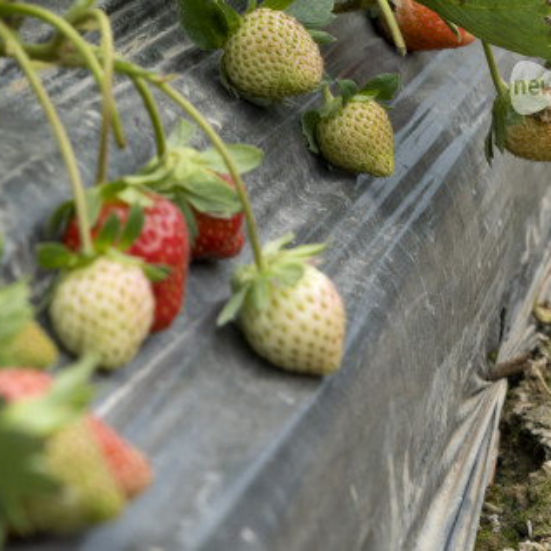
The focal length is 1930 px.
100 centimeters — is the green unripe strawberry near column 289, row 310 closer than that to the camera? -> yes
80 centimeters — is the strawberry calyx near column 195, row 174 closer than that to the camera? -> yes
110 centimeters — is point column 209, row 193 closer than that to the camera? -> yes
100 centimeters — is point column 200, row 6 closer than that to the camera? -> yes
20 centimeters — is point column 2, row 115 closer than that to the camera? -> no
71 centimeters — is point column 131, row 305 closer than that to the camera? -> yes
